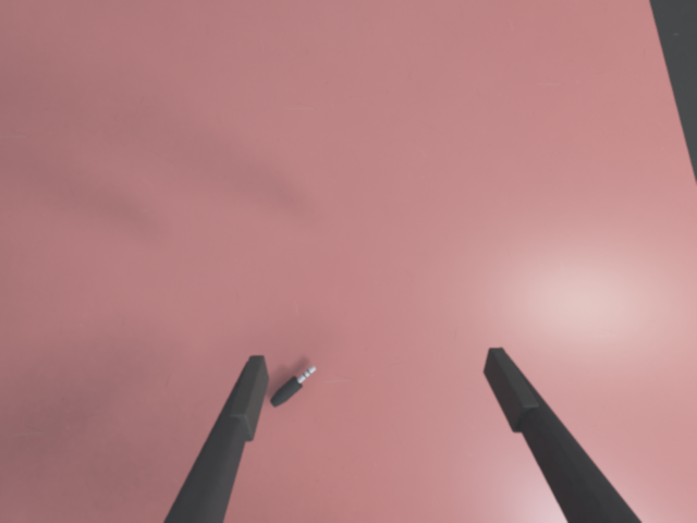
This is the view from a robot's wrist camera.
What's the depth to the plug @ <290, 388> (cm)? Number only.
20.1
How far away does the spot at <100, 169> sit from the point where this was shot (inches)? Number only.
8.5
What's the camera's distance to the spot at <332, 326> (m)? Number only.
0.216
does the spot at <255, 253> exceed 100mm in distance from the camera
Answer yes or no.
Yes.
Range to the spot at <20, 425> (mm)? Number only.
196
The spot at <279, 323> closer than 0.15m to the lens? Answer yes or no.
No.
